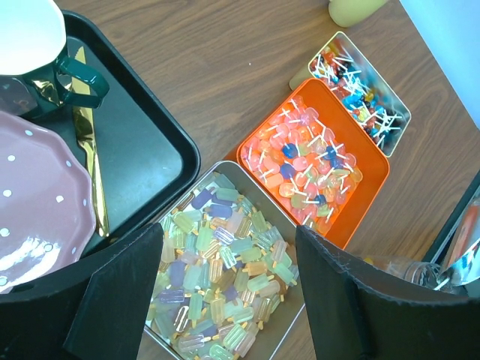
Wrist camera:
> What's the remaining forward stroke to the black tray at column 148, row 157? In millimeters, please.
173
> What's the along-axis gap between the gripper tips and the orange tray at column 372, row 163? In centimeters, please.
24.1
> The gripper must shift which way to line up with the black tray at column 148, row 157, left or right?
left
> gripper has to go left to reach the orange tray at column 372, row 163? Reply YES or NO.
NO.
